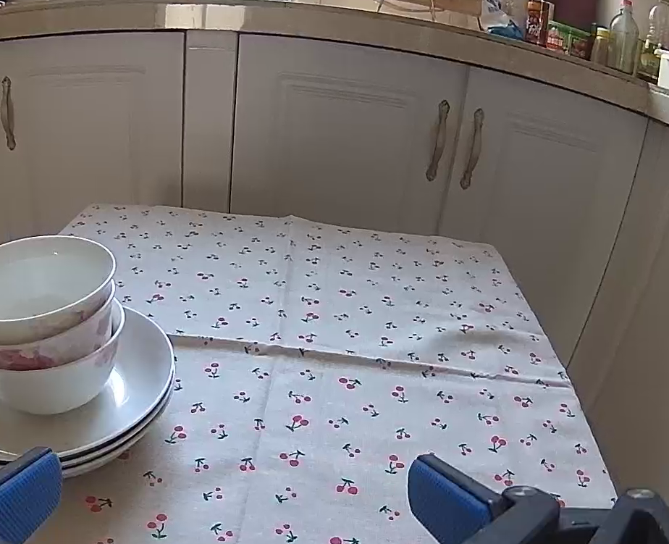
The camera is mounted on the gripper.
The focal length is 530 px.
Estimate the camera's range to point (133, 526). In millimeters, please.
I'd estimate 270 millimeters.
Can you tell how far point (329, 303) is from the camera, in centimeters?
Somewhere near 52.7 centimeters.
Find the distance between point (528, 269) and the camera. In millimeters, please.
1000 millimeters or so.
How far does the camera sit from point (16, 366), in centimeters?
Point (16, 366) sits about 26.8 centimeters away.
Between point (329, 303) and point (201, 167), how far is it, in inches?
Just about 19.2 inches.
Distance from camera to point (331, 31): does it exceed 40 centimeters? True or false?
True
